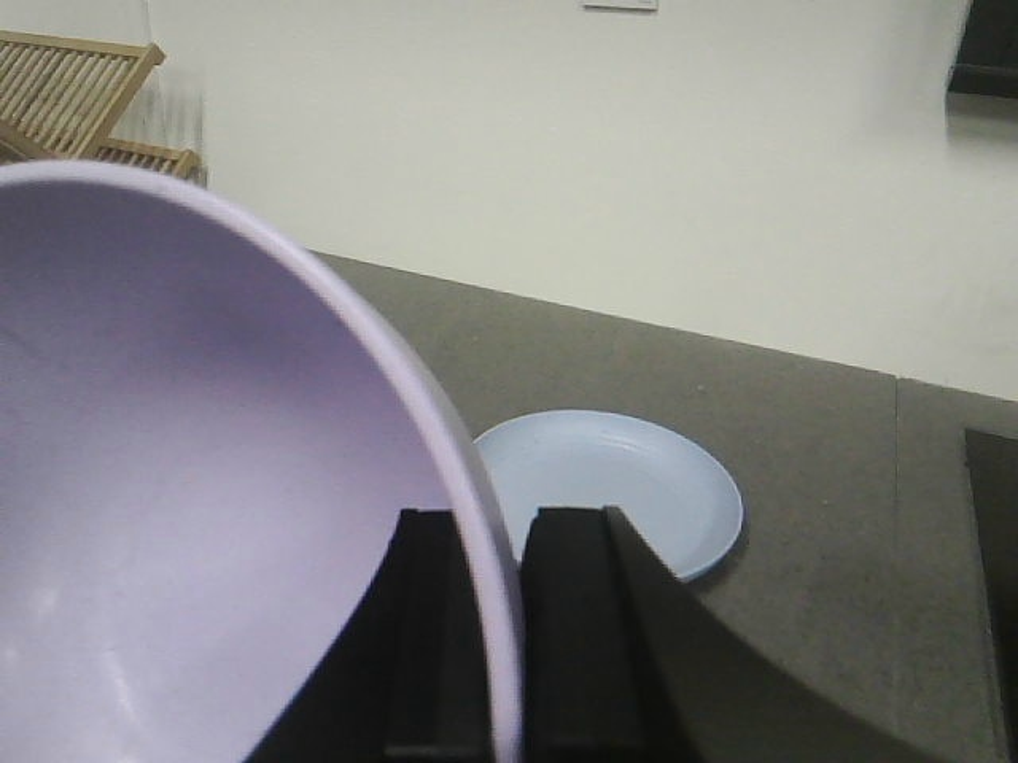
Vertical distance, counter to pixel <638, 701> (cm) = 31.9
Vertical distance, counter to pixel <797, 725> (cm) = 33.0
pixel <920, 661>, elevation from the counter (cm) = 0.0
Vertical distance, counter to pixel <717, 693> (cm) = 32.8
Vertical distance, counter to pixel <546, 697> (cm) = 31.8
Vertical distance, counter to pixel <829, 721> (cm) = 33.0
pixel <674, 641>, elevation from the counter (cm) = 32.4
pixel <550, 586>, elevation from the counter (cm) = 31.6
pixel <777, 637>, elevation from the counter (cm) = 0.0
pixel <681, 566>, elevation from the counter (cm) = 2.2
